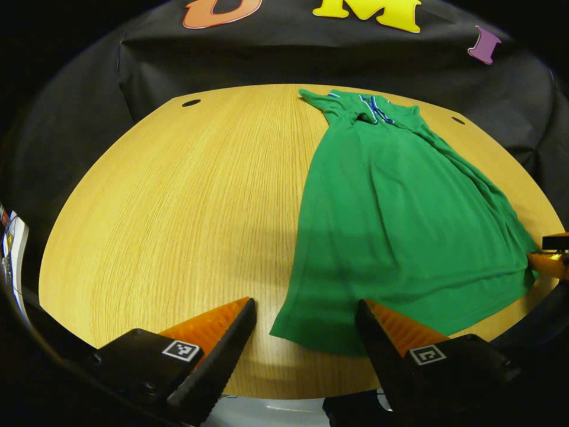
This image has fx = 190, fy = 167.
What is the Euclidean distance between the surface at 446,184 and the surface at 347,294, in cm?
Roughly 20.1 centimetres in a straight line.
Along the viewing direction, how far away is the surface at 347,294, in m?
0.121 metres from the camera.
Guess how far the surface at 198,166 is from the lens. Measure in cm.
I'd say 21.4 centimetres.
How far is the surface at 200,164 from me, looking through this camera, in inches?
It's 8.5 inches away.
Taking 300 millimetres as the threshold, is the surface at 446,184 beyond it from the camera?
No.
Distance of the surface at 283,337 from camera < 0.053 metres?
No.
